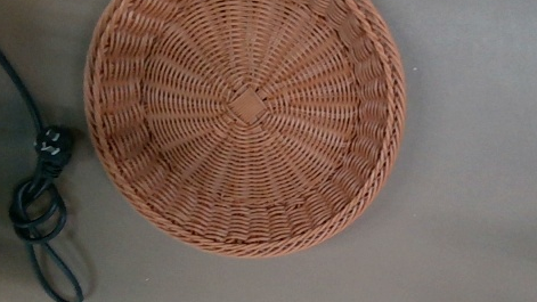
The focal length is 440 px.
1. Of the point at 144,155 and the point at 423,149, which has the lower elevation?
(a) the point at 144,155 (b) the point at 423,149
b
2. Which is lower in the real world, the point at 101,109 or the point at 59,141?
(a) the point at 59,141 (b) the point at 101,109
a
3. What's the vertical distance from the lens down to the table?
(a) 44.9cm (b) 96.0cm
a
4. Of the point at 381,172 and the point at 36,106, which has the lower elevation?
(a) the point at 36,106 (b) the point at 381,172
a
